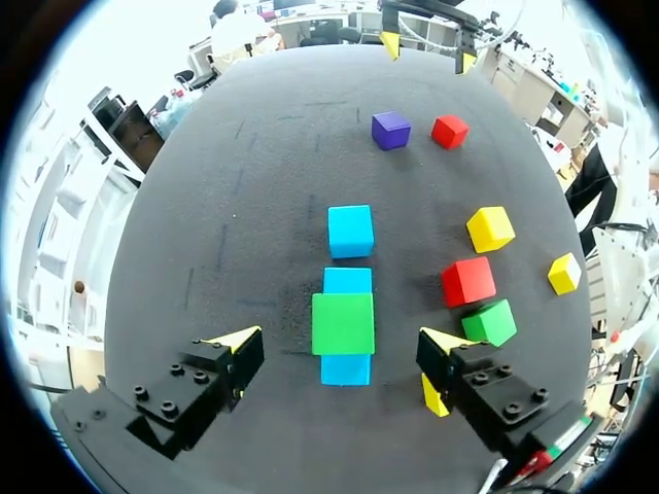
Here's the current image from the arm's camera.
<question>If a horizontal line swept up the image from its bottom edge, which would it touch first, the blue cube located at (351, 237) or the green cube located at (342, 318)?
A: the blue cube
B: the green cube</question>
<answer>B</answer>
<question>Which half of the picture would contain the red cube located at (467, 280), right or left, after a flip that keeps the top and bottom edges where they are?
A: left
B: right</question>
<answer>A</answer>
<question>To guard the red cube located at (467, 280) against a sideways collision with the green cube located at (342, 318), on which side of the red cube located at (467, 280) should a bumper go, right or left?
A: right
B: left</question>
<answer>B</answer>
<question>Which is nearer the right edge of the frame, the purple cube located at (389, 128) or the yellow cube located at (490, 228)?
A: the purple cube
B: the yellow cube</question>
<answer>B</answer>
